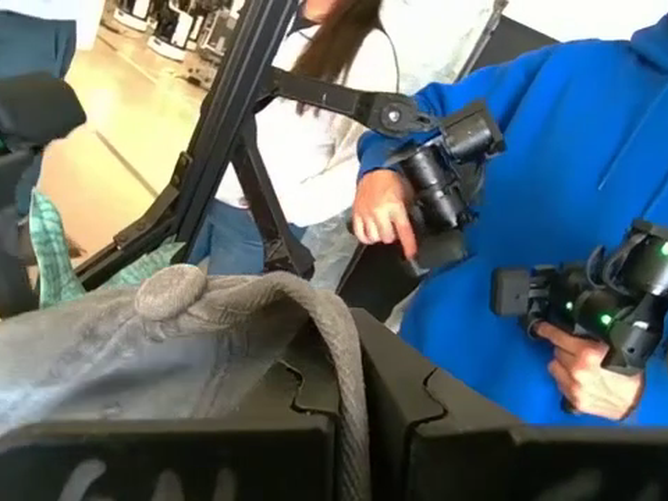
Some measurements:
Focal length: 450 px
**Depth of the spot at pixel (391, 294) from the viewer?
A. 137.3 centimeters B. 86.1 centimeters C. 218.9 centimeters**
C

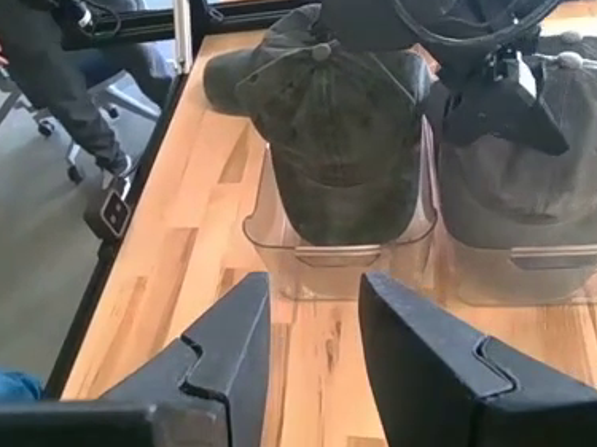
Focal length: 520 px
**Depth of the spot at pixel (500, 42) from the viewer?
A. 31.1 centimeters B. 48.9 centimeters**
A

